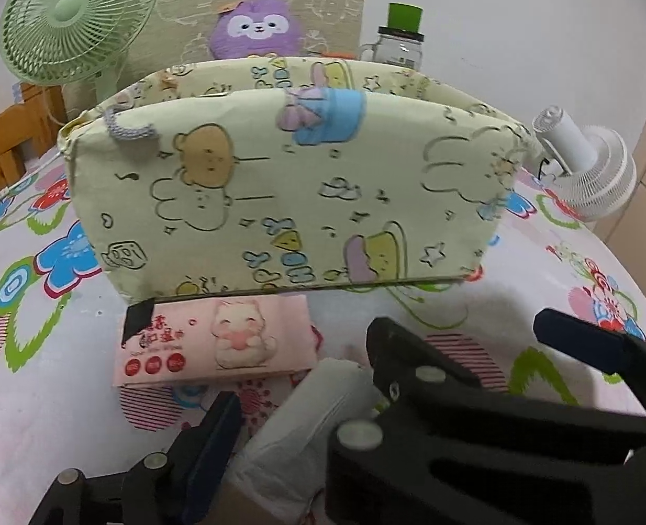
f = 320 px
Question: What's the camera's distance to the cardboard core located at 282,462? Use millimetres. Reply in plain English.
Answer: Relative to the camera, the cardboard core located at 282,462 sits at a depth of 87 mm.

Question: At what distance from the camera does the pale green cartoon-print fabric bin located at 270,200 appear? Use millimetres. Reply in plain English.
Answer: From the lens, the pale green cartoon-print fabric bin located at 270,200 is about 118 mm away.

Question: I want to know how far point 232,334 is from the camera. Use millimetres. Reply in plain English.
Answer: In this image, the depth of point 232,334 is roughly 131 mm.

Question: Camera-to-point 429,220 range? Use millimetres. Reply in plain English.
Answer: Along the camera's viewing axis, point 429,220 is 140 mm out.

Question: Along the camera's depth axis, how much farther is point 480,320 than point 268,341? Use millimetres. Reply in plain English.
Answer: The difference in camera distance, point 480,320 minus point 268,341, is 27 mm.

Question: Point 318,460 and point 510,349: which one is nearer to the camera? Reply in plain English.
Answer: Measured from the camera, the closer of point 318,460 and point 510,349 is point 318,460.

